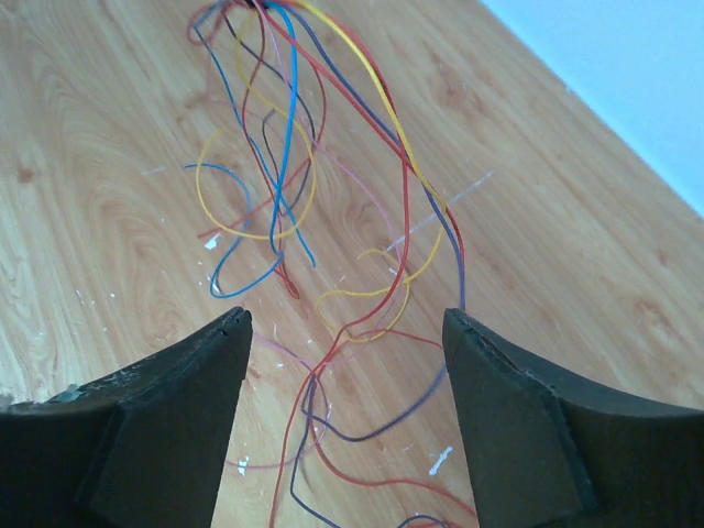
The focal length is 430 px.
Estimate the distance from the camera to the point at x=61, y=254. (Unit: meters) Digits only.
=> 0.343
Estimate the distance from the camera to the point at x=140, y=33. (Unit: meters) Digits only.
=> 0.467
Estimate the distance from the camera to the point at x=538, y=205. (Unit: meters) Digits only.
=> 0.443
Estimate the distance from the camera to the point at x=99, y=476. (Unit: meters) Digits only.
=> 0.061
Estimate the distance from the camera to the point at x=288, y=490. (Unit: meters) Digits only.
=> 0.294
Estimate the distance from the camera to the point at x=460, y=367. (Unit: meters) Digits only.
=> 0.126
Estimate how far from the lens the point at x=205, y=417 is. (Unit: meters) Digits only.
=> 0.102
The point at x=205, y=417 and the point at x=538, y=205: distance? (Unit: meters) Digits only.
=> 0.423
